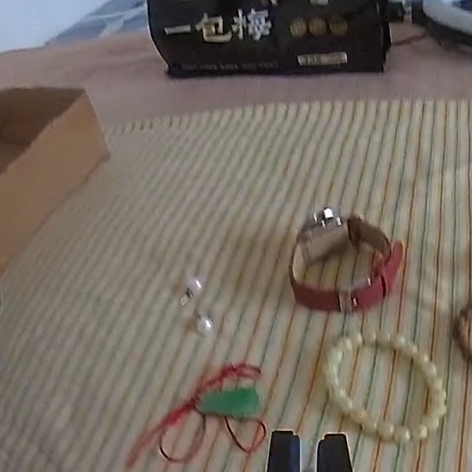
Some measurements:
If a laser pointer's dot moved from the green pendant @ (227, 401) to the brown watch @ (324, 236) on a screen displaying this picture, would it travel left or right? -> right
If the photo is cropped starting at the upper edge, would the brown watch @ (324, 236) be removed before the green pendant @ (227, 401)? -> yes
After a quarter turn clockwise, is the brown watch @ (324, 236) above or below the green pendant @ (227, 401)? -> below
